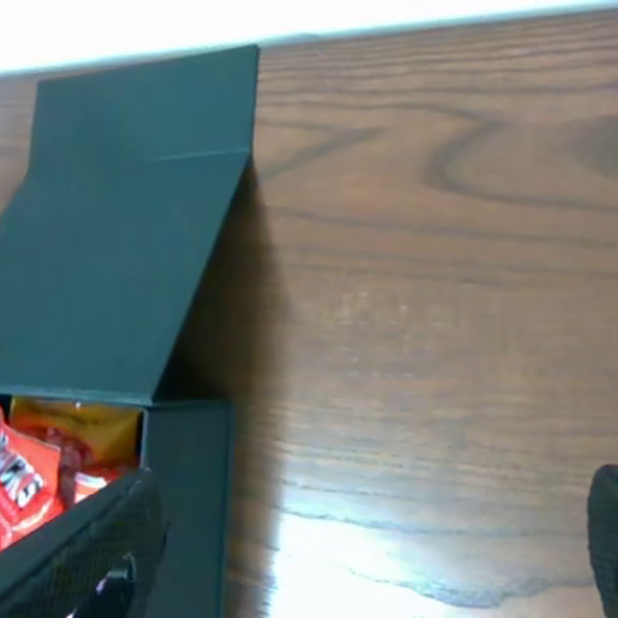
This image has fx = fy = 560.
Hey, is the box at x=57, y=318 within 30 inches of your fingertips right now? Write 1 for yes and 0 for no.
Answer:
1
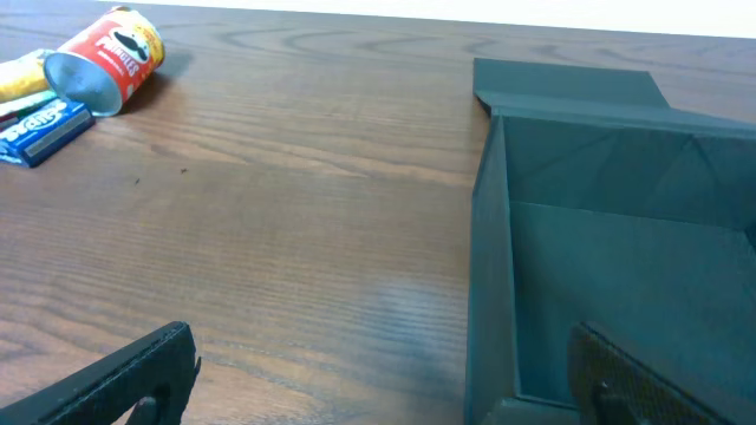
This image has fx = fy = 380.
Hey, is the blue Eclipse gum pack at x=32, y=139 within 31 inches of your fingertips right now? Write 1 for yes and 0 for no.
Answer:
1
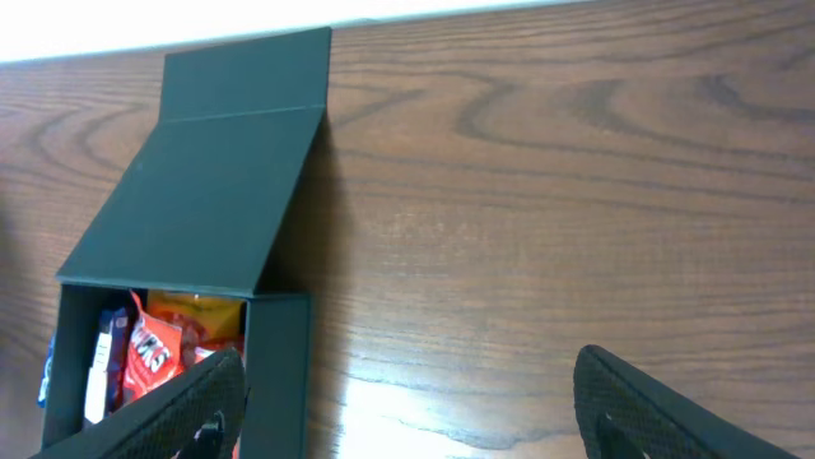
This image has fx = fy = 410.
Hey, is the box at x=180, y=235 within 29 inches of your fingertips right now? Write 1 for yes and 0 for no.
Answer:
1
